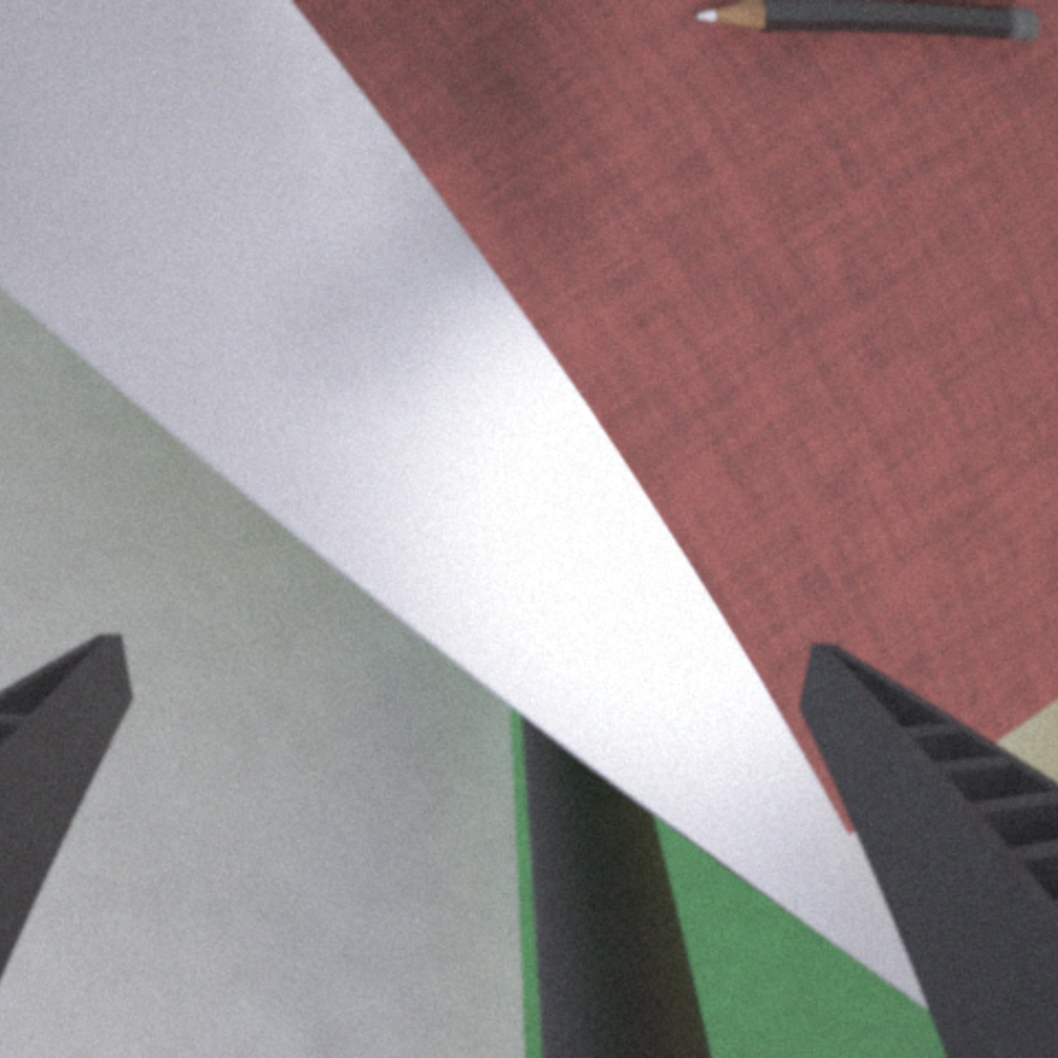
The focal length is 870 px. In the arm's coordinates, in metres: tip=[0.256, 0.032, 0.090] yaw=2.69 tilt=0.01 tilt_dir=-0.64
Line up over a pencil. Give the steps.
Pencil: pixel (882, 18)
Spot straight below the gripper: (473, 442)
Gap right in the picture ≈ 0.105 m
Gap up in the picture ≈ 0.123 m
Picture right, in the arm's axes = (cos(yaw), sin(yaw)) = (cos(2.69), sin(2.69)) = (-0.900, 0.436)
Picture up, in the arm's axes = (-sin(yaw), cos(yaw)) = (-0.436, -0.900)
Move = gap right × picture right + gap up × picture up = 0.105 × (-0.900, 0.436) + 0.123 × (-0.436, -0.900) = (-0.148, -0.065) m
Goal = tip + move = (0.256, 0.032) + (-0.148, -0.065) = (0.108, -0.033) m
Distance to move = √((-0.148)² + (-0.065)²) = 0.162 m
Lined up before moving (within 0.02 m)? 0.162 ≥ 0.02, so no
